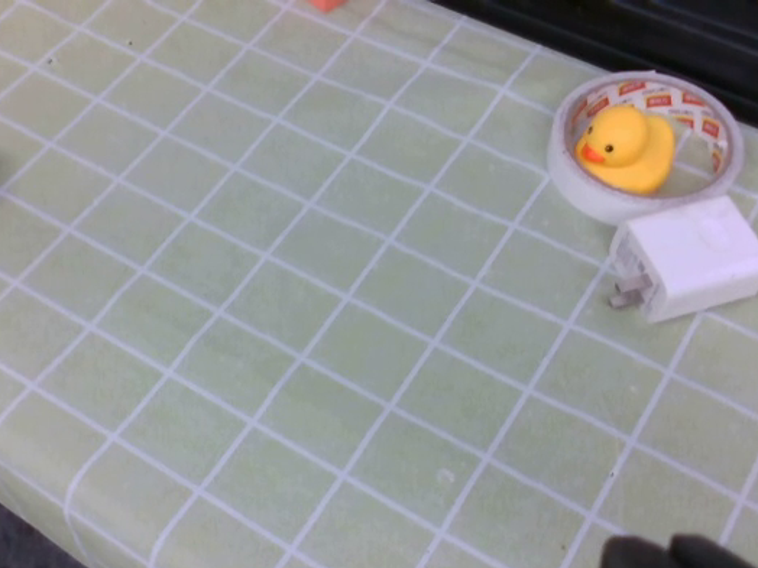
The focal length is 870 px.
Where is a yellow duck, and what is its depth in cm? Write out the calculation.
Pixel: (627, 143)
Edges: (585, 134), (671, 163)
Size in the image = √((671 - 585)² + (163 - 134)²) = 91 px
True size ≈ 4.7 cm
Distance = focal length × true size / size in the image = 870 × 4.7 / 91 = 44.9 cm
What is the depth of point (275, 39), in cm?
51.2
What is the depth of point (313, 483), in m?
0.377
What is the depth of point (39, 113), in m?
0.489
